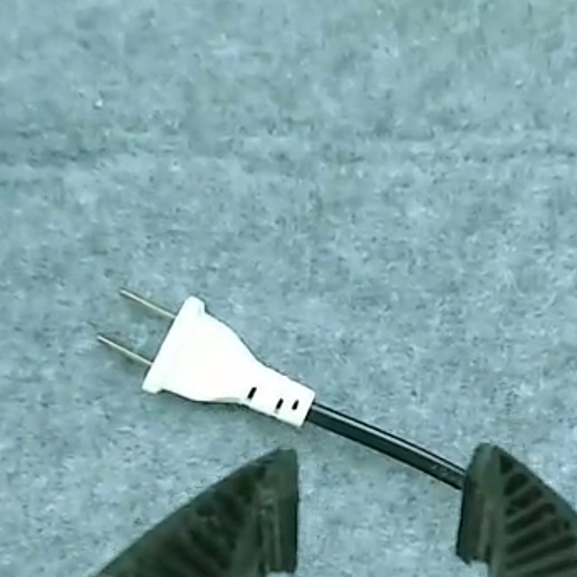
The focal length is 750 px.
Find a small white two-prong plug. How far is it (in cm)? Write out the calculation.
Position in the image: (202, 364)
Edge pixels: (197, 401), (216, 320)
Apparent size = √((216 - 197)² + (401 - 320)²) = 83 px
Real size ≈ 2.0 cm
Distance = focal length · real size / apparent size = 750 · 2.0 / 83 = 18.1 cm
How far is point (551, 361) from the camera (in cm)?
20.0
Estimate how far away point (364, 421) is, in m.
0.198
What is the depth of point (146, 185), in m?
0.180
